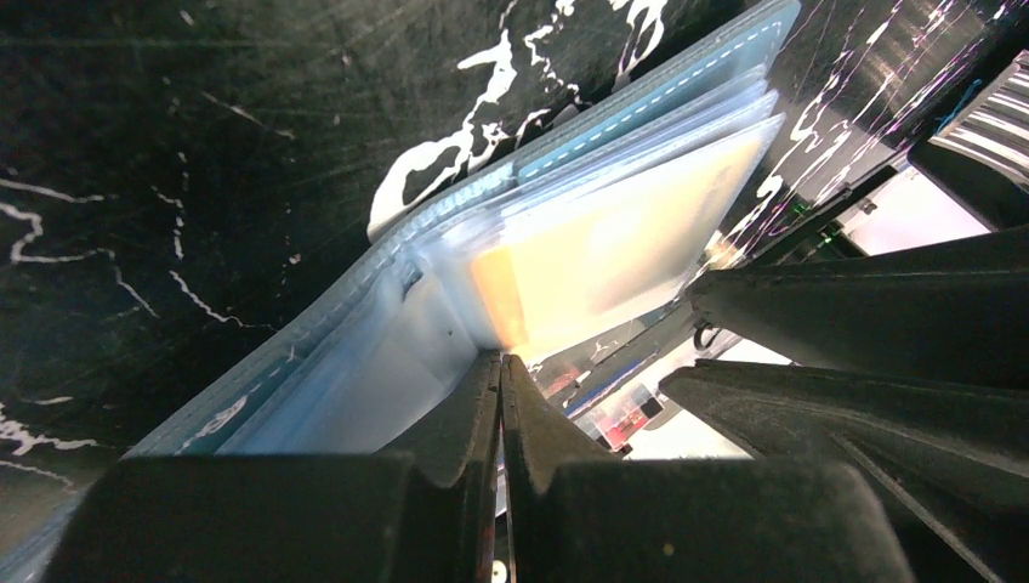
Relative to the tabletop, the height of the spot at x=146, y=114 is 0.0 cm.
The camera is 4.6 cm above the tabletop.
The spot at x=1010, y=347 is 7.8 cm above the tabletop.
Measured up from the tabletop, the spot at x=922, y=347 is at 6.9 cm.
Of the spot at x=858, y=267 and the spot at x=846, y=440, the spot at x=846, y=440 is higher.
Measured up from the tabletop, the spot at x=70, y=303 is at 0.0 cm.
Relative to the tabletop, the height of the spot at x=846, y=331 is 5.5 cm.
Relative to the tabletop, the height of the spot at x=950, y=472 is 8.7 cm.
